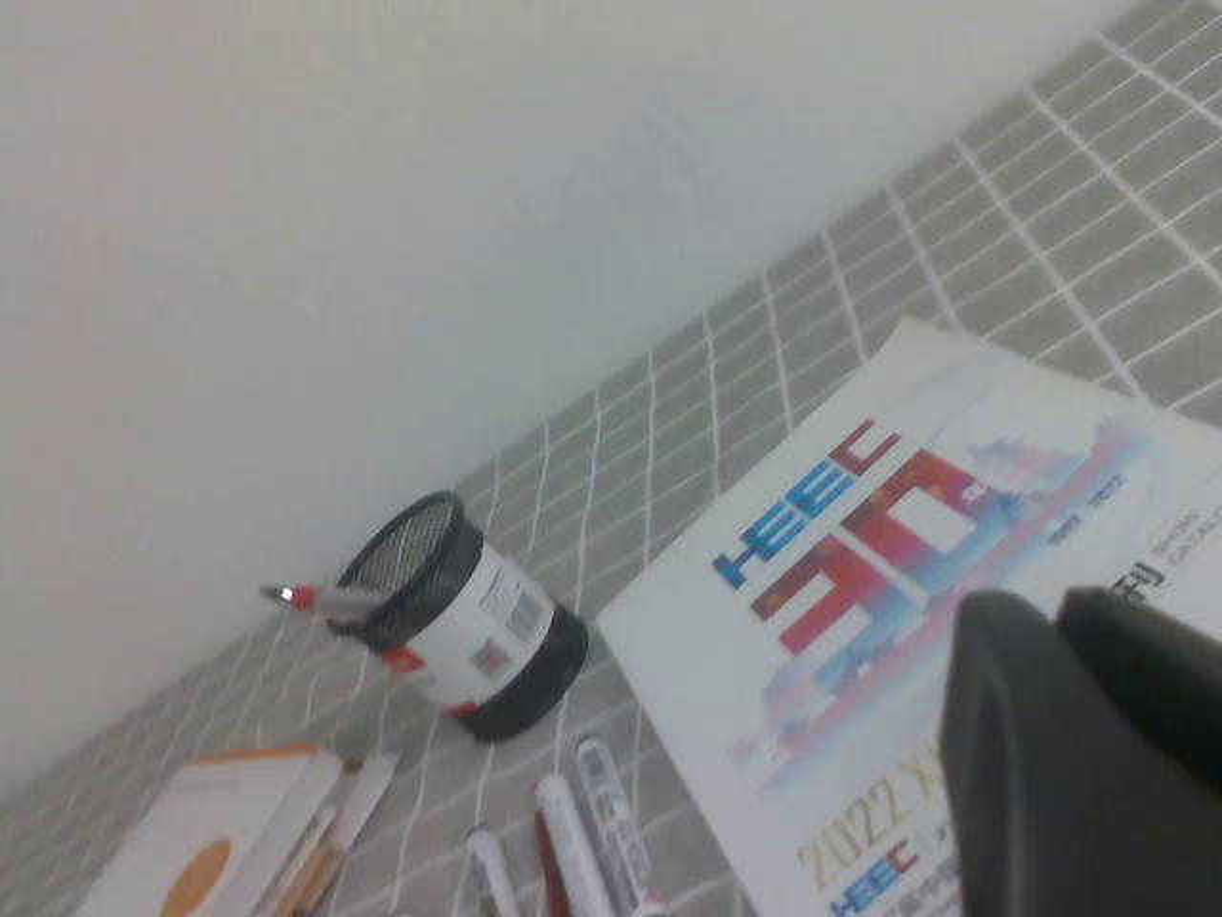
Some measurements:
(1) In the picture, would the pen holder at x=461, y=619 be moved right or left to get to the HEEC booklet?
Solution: Right.
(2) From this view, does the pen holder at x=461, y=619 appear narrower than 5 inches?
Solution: Yes.
